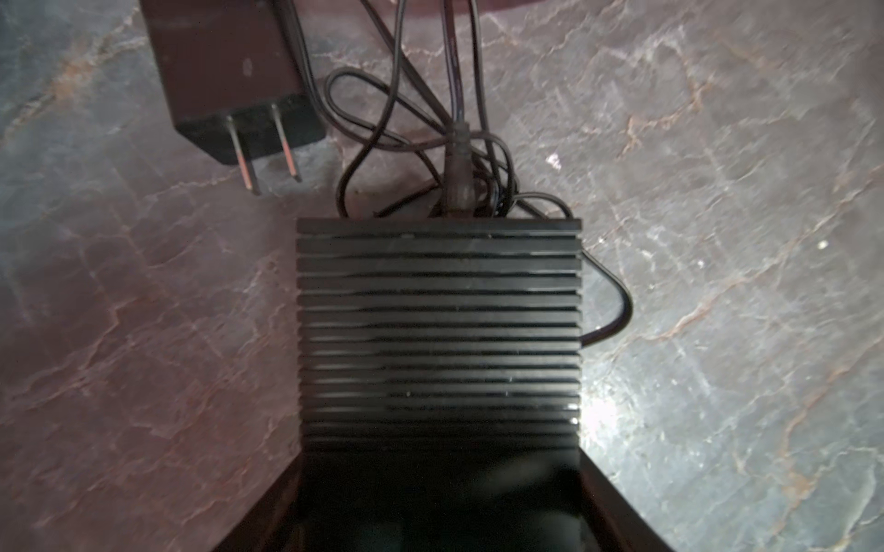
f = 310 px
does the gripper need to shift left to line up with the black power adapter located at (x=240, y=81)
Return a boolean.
True
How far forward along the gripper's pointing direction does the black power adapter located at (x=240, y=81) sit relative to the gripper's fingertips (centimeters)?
3.3
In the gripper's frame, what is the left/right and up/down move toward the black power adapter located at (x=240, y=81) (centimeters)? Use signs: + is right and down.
[-5.1, -9.3]
